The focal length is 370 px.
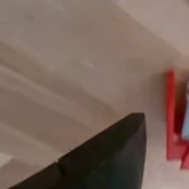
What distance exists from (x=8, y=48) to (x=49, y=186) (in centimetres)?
7.2

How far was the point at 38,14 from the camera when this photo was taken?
122 millimetres

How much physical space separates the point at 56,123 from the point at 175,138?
0.050 meters

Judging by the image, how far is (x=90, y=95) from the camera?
0.148 meters

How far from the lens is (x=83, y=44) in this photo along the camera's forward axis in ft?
0.422

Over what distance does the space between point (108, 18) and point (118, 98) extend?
0.038 meters

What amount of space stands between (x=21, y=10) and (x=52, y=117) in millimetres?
51

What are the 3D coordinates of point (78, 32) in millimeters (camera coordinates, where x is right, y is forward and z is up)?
(-5, 126, 20)

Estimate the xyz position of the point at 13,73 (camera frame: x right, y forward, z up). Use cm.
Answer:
(-2.7, 14.2, 0.8)

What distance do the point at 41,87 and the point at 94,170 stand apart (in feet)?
0.248

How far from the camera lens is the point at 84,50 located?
5.17 inches

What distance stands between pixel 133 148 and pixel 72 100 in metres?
0.060

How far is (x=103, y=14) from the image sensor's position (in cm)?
11.9

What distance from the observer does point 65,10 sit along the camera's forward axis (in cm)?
11.9

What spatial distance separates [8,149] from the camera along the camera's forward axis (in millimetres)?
178

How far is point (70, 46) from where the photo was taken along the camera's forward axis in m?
0.130

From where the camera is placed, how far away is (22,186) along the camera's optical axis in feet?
0.239

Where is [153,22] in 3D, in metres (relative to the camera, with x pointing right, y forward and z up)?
(0.018, 0.119, 0.023)
